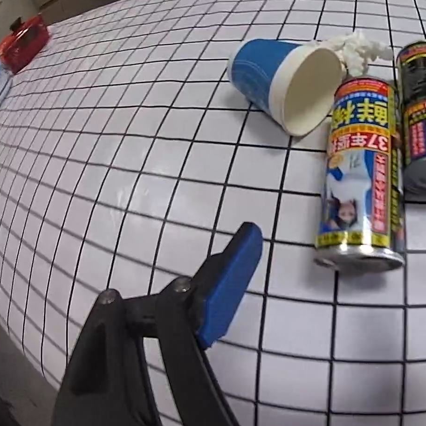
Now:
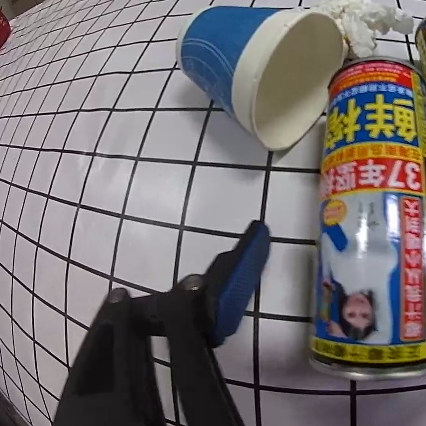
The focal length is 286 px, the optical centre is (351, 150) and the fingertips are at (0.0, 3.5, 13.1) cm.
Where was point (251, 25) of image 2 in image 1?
[281, 54]
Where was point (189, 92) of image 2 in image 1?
[234, 97]
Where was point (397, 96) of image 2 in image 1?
[377, 100]
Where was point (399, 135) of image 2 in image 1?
[376, 121]
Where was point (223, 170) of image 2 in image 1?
[257, 149]
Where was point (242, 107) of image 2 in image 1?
[275, 108]
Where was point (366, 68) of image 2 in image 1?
[359, 82]
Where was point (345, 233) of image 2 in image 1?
[341, 170]
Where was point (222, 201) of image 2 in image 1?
[256, 168]
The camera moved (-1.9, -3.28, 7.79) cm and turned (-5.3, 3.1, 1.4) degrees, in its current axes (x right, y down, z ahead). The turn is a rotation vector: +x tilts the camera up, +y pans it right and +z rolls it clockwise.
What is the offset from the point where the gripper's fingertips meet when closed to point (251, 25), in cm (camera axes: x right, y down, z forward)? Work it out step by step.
Same point in image 1: (281, 54)
Lens distortion: too large to triangulate
Depth ≈ 12.7 cm
Right of the camera ≈ -5.0 cm
Down from the camera ≈ -6.2 cm
From the fingertips = (right, down, depth) - fingertips = (-5.0, -6.2, 12.7) - (0.0, 3.5, 13.1) = (-5.0, -9.7, -0.4) cm
Would the fingertips close on that exact spot? no
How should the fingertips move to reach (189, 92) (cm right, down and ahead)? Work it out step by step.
Same point in image 1: (234, 97)
Lens distortion: too large to triangulate
Depth ≈ 18.3 cm
Right of the camera ≈ -11.9 cm
Down from the camera ≈ -4.3 cm
From the fingertips = (right, down, depth) - fingertips = (-11.9, -4.3, 18.3) - (0.0, 3.5, 13.1) = (-11.9, -7.8, 5.2) cm
Would the fingertips close on that exact spot? no
